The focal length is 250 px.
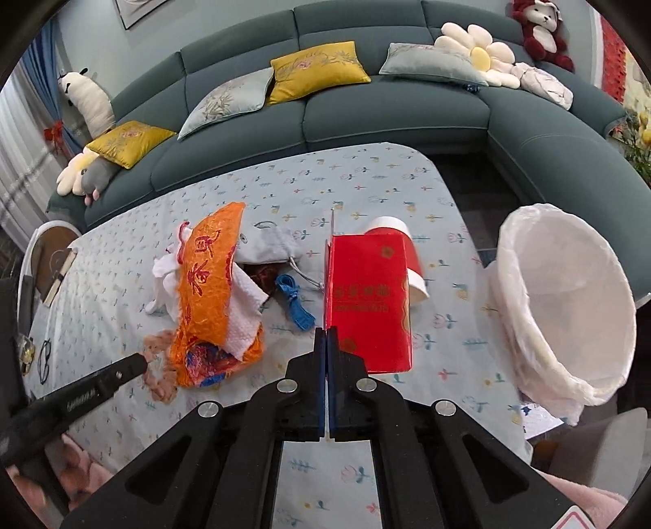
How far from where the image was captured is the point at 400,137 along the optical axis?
74.7 cm

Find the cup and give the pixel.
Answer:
[414,260]

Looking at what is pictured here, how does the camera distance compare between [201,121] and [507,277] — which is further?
[201,121]

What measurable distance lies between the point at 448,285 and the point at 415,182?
0.583 feet

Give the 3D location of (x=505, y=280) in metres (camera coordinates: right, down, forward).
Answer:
(0.162, 0.006, 0.187)

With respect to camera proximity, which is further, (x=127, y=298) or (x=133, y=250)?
(x=133, y=250)

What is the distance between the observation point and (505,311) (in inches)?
7.45

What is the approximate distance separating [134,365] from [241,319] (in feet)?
0.361

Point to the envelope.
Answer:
(368, 303)

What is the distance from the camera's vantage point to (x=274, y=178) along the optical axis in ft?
1.368

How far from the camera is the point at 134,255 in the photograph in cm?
39.0

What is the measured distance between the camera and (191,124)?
0.830 m

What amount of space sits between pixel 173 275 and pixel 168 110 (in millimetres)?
1473

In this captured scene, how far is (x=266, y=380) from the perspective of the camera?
22.0 cm

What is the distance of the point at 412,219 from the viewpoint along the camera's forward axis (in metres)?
0.298

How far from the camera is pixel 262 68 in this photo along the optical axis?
950mm

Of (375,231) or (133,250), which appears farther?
(133,250)

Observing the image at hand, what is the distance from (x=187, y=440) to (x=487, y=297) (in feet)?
0.865

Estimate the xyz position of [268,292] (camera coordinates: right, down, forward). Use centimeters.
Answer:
(-6.2, 2.0, 26.4)
